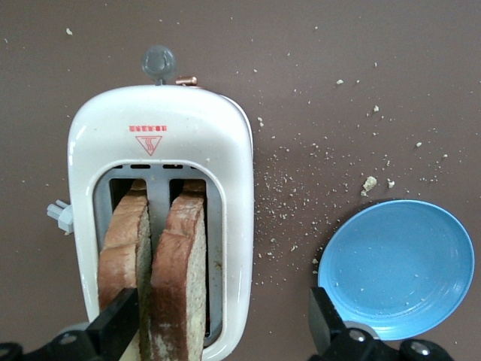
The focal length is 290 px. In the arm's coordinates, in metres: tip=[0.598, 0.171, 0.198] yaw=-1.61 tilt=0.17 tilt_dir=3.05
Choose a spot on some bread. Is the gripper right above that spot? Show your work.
Bread: pixel (177, 281)
Going straight down, the gripper lands at: (229, 255)
Offset right in the image: about -0.020 m
Offset up in the image: about 0.021 m, after correcting for the viewing angle (in raw pixels, the point is below the landing spot)
Image right, in the arm's axes = (cos(yaw), sin(yaw)) = (cos(-1.61), sin(-1.61)) = (-0.039, -0.999)
Image up, in the arm's axes = (-sin(yaw), cos(yaw)) = (0.999, -0.039)
Move = offset right * image right + offset up * image up = -0.020 * (-0.039, -0.999) + 0.021 * (0.999, -0.039) = (0.022, 0.019) m
Goal = tip + move = (0.598, 0.171) + (0.022, 0.019) = (0.620, 0.190) m
Distance to move = sqrt(0.022^2 + 0.019^2) = 0.029 m
Lined up (within 0.02 m)? 0.029 >= 0.02, so no
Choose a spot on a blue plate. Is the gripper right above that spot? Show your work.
Blue plate: pixel (396, 267)
Going straight down, the gripper lands at: (229, 255)
Offset right in the image: about 0.211 m
Offset up in the image: about -0.108 m
Image right, in the arm's axes = (cos(yaw), sin(yaw)) = (cos(-1.61), sin(-1.61)) = (-0.039, -0.999)
Image up, in the arm's axes = (-sin(yaw), cos(yaw)) = (0.999, -0.039)
Move = offset right * image right + offset up * image up = 0.211 * (-0.039, -0.999) + (-0.108) * (0.999, -0.039) = (-0.116, -0.207) m
Goal = tip + move = (0.598, 0.171) + (-0.116, -0.207) = (0.482, -0.036) m
Distance to move = sqrt((-0.116)^2 + (-0.207)^2) = 0.237 m
Lined up (within 0.02 m)? 0.237 >= 0.02, so no
